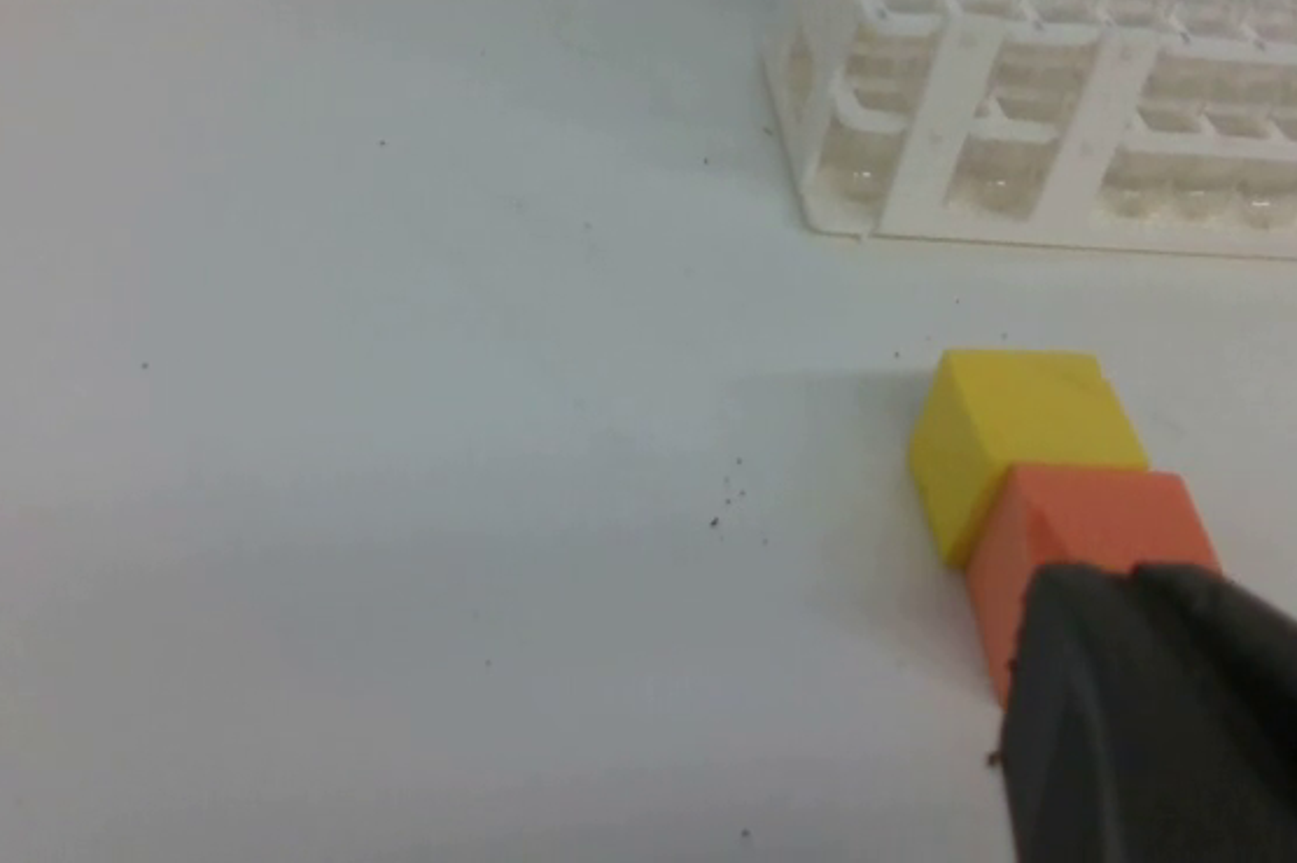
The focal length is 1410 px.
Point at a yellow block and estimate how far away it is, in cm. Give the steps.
Pixel: (1004, 407)
Edges: (914, 479), (1104, 379)
Apparent size = √((1104 − 914)² + (479 − 379)²) = 215 px
Physical size ≈ 4.5 cm
Distance = focal length × physical size / apparent size = 1410 × 4.5 / 215 = 29.5 cm
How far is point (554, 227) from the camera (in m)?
0.382
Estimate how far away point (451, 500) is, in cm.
30.2
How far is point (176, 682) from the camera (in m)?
0.266
